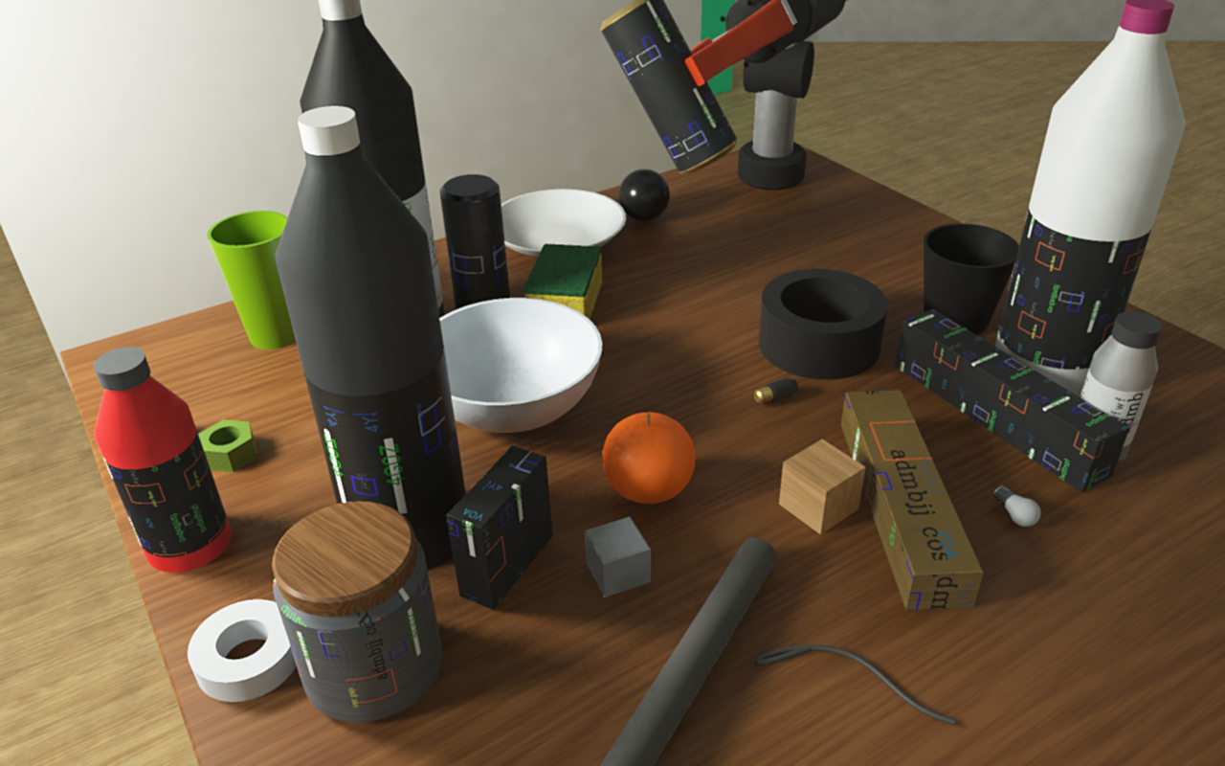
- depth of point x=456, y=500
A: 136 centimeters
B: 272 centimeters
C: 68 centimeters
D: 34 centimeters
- C: 68 centimeters
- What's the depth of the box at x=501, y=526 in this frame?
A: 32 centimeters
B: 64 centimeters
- B: 64 centimeters
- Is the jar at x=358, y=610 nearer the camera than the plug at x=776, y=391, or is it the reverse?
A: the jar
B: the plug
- A: the jar
